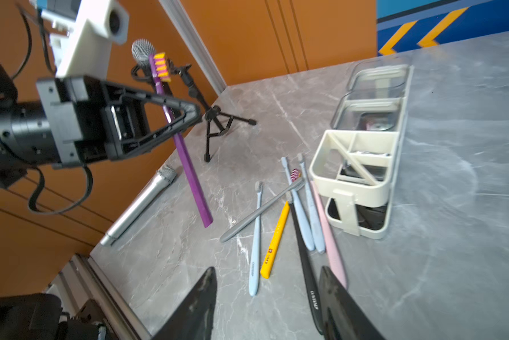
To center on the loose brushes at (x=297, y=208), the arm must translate right.
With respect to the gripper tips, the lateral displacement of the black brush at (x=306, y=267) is 5.1 cm to the right.
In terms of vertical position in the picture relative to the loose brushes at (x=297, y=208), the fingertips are further down.
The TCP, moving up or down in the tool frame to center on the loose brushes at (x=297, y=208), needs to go 11.3 cm down.
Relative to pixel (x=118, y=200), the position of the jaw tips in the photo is lower.
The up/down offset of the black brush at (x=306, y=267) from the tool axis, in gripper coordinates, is 14.3 cm down.
